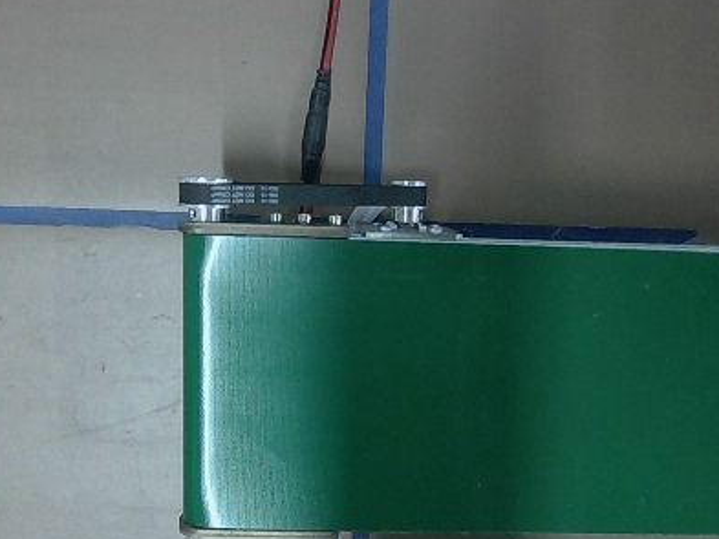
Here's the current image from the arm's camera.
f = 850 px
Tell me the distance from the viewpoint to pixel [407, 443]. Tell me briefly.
Looking through the camera, pixel [407, 443] is about 42.3 cm away.
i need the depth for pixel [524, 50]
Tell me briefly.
Pixel [524, 50] is at a depth of 46.9 cm.
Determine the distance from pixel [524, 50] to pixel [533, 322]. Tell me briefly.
Measured in 3D, the distance from pixel [524, 50] to pixel [533, 322] is 15.6 cm.
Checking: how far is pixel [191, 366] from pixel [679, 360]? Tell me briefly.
The segment joining pixel [191, 366] and pixel [679, 360] has a length of 24.3 cm.
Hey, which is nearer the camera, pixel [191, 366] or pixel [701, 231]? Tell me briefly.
Between pixel [701, 231] and pixel [191, 366], the nearer to the camera turns out to be pixel [191, 366].
